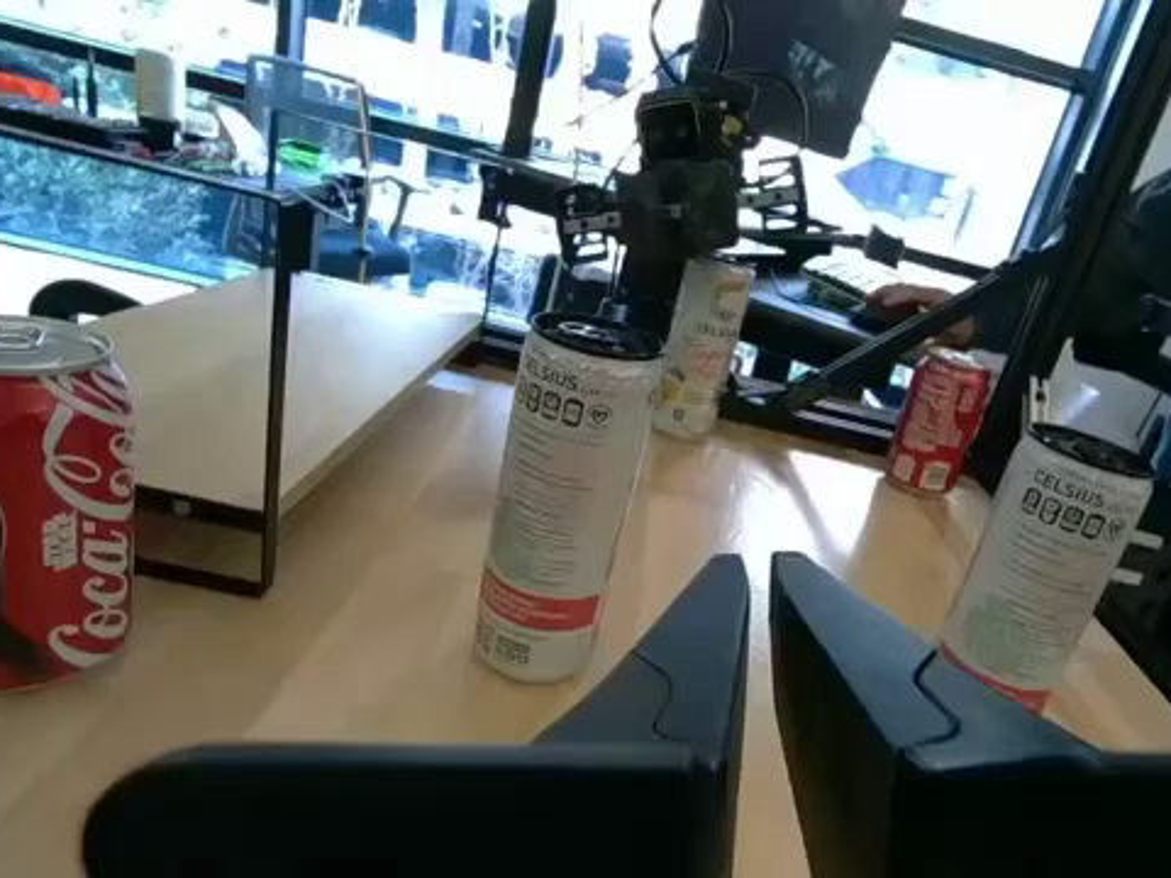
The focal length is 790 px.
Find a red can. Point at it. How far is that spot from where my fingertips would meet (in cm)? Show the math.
Where the fingertips would meet: at (751, 586), depth ~ 11.0 cm
Red can: at (13, 413), depth ~ 23.8 cm
Ahead = object depth - fingertip depth = 23.8 - 11.0 = 12.8 cm
Right of the fingertips ~ -21.2 cm
Down from the fingertips ~ -3.0 cm
Straight-line distance = sqrt(ahead**2 + right**2 + down**2) = sqrt(12.8**2 + (-21.2)**2 + (-3.0)**2) = 24.9 cm
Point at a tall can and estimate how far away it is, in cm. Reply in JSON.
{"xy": [716, 281], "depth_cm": 63.1}
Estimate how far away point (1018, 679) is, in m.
0.351
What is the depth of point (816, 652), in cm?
7.7
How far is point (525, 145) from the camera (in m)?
1.265
